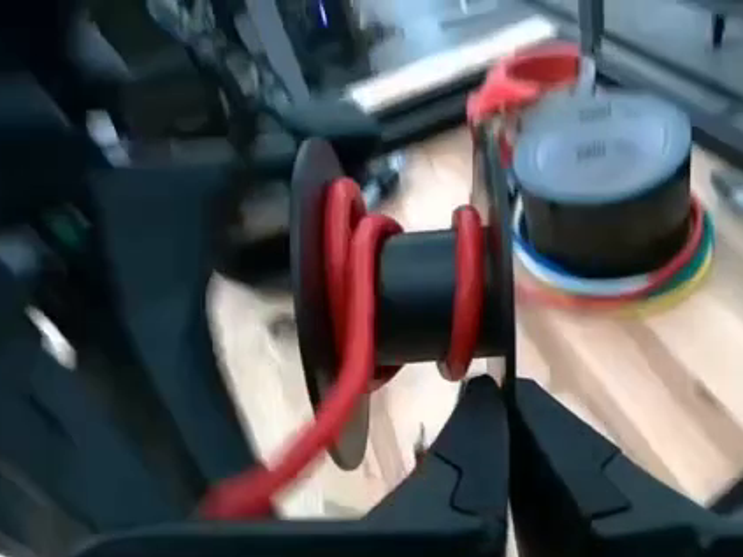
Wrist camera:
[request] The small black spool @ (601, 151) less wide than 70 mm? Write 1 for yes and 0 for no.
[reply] 0
